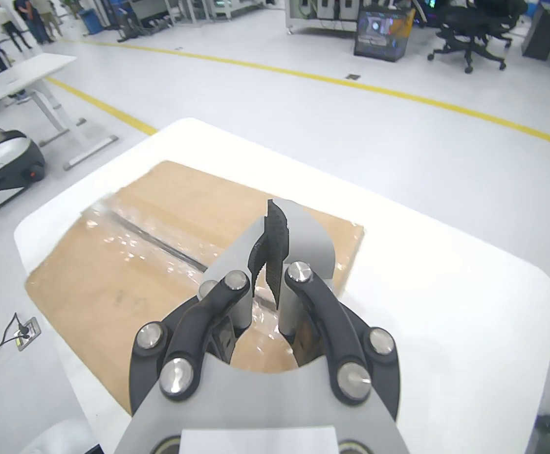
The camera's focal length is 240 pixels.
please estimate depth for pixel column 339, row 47 Its depth is about 101.0 inches.
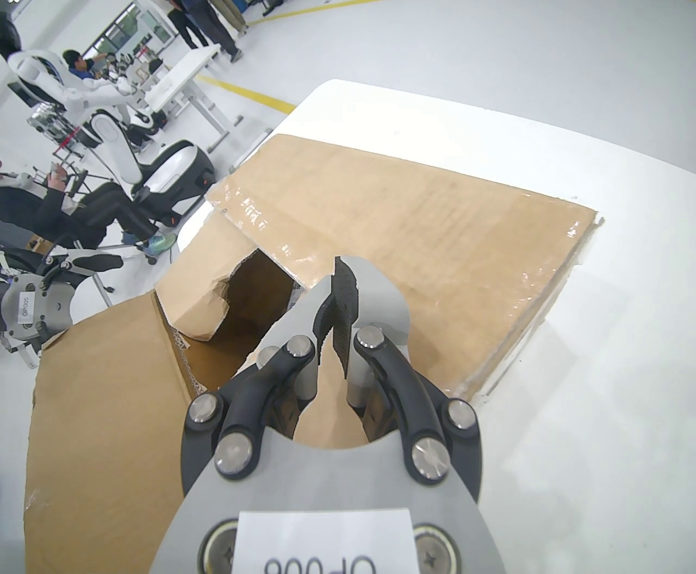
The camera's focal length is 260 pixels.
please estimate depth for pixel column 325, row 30 Its depth is about 93.9 inches.
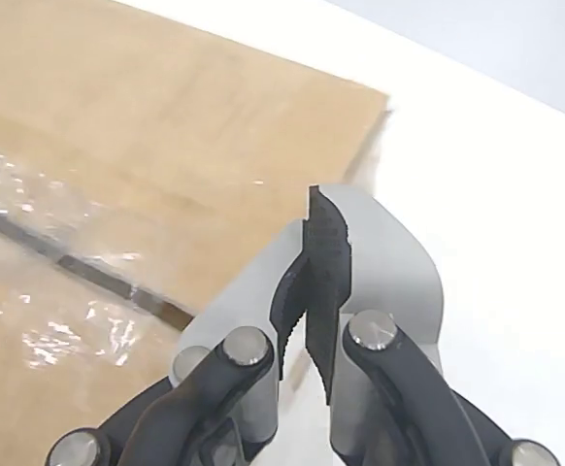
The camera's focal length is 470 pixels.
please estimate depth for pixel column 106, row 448 Its depth is about 2.9 inches.
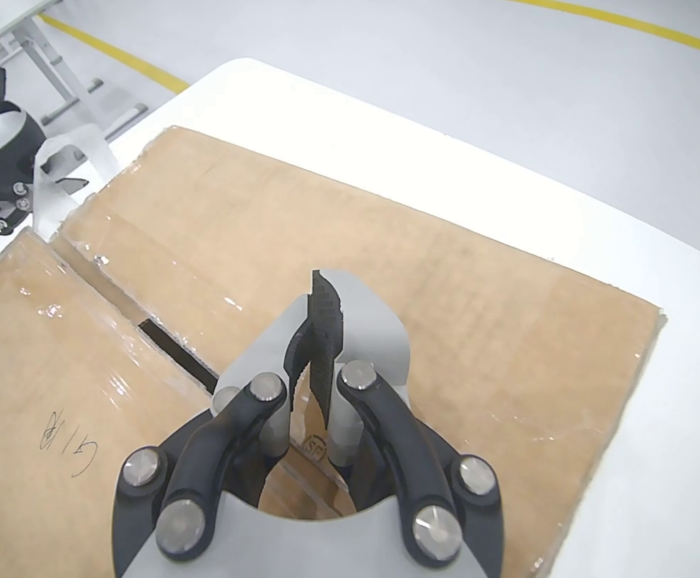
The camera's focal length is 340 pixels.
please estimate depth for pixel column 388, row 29 Its depth is about 69.8 inches.
